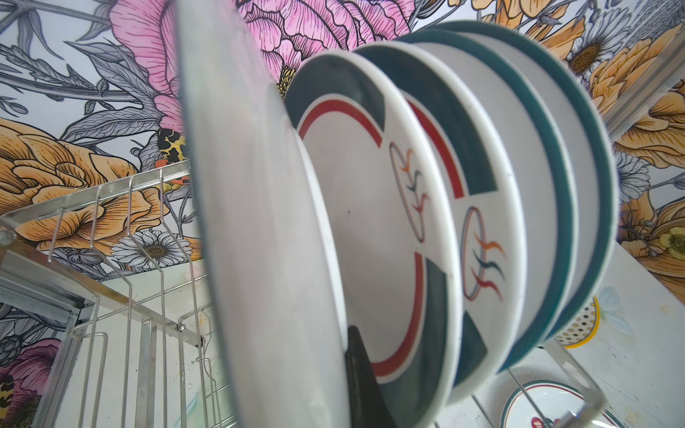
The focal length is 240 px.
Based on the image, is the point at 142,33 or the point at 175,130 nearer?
the point at 142,33

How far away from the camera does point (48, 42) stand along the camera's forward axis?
225 mm

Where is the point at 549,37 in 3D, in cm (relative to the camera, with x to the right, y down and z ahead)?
(32.9, -24.0, 36.7)

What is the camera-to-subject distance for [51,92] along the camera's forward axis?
0.252 m

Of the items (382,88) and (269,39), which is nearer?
(382,88)

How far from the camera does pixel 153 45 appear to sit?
0.248m

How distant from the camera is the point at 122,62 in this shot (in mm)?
251

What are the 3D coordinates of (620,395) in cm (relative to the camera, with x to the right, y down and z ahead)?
(45.0, 27.6, 37.9)

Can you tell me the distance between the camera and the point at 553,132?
8.1 centimetres

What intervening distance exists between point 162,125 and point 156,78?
0.184ft

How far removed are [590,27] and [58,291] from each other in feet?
3.295

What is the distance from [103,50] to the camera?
0.240 meters

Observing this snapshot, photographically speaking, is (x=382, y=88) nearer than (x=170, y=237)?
Yes

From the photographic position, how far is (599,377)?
0.393 m

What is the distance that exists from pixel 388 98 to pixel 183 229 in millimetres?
477

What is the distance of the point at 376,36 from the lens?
29.9 centimetres

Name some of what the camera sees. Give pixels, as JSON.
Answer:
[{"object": "teal-and-red banded plate", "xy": [389, 207]}]

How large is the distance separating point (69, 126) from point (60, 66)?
0.223 ft
